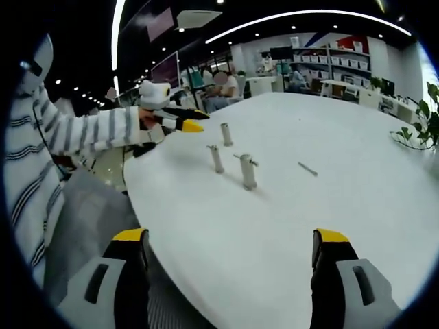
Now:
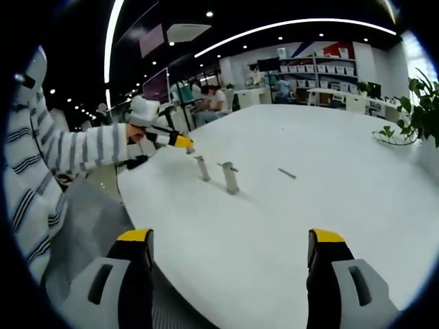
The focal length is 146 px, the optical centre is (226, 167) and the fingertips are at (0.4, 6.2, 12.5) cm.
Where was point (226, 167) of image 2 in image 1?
[244, 160]
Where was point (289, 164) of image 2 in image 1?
[306, 157]
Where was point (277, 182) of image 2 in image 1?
[296, 178]
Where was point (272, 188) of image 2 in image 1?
[291, 184]
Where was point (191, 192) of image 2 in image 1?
[202, 184]
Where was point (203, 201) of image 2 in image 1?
[214, 194]
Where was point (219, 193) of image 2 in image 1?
[232, 187]
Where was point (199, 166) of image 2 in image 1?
[213, 156]
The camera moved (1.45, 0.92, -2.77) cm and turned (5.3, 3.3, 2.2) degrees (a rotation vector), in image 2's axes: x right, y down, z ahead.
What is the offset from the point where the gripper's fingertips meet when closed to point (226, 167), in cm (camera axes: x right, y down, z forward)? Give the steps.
Match in image 1: (244, 160)
Lens distortion: small
Corrected for the turn = (244, 160) rotated by (-5.3, -3.3, -2.2) degrees = (235, 173)
Parallax in x = 235 - 226 = 9 px, too small to triangulate
Estimated depth ~ 25.7 cm
Right of the camera = (x - centre x) * depth / focal length = (226 - 226) * 25.7 / 146 = 0.0 cm
Down from the camera = (y - centre y) * depth / focal length = (167 - 167) * 25.7 / 146 = 0.0 cm
Offset = (right, down, depth) - fingertips = (0.0, 0.0, 25.7) - (0.4, 6.2, 12.5) = (-0.4, -6.2, 13.2) cm
Between the fingers? no
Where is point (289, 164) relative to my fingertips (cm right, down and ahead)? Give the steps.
Match in image 1: (306, 157)
Lens distortion: too large to triangulate
Estimated depth ~ 33.3 cm
Right of the camera ~ 15.2 cm
Down from the camera ~ -0.9 cm
Offset = (right, down, depth) - fingertips = (15.2, -0.9, 33.3) - (0.4, 6.2, 12.5) = (14.8, -7.1, 20.8) cm
Between the fingers? no
